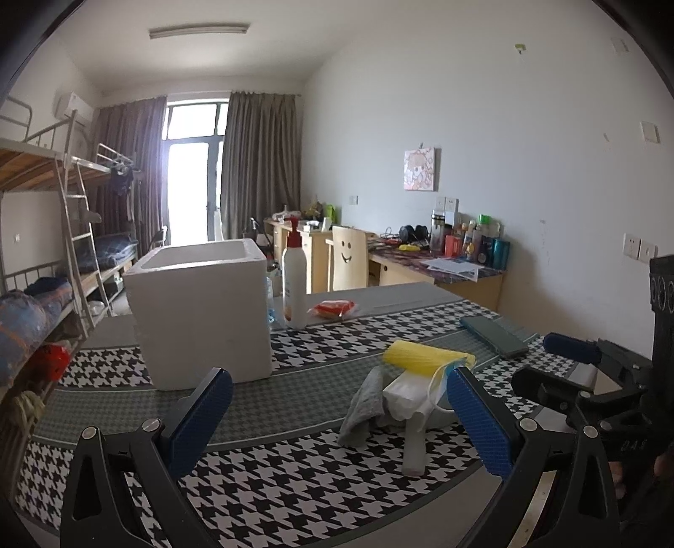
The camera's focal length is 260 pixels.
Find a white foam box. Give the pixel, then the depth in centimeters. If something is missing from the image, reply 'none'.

(202, 312), 25.2 cm

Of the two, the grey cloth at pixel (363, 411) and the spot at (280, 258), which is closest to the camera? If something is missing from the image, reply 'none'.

It looks like the grey cloth at pixel (363, 411) is nearer.

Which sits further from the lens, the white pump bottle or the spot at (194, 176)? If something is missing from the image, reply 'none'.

The spot at (194, 176), it's more distant.

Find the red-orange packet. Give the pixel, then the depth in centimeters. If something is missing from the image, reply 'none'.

(334, 308), 49.6 cm

